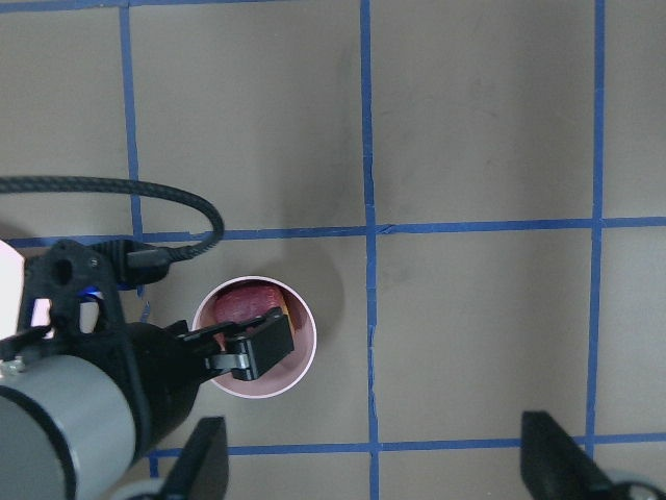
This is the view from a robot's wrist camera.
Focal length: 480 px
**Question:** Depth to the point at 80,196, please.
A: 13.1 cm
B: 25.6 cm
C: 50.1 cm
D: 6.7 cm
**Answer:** C: 50.1 cm

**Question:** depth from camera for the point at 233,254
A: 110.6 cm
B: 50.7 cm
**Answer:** B: 50.7 cm

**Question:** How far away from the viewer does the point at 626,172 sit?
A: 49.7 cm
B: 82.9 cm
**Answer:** A: 49.7 cm

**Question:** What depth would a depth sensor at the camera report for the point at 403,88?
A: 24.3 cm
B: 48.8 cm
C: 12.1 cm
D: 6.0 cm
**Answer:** B: 48.8 cm

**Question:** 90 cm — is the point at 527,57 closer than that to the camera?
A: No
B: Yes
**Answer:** B: Yes

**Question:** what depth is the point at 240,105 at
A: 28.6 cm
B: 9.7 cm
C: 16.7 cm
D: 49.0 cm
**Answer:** D: 49.0 cm

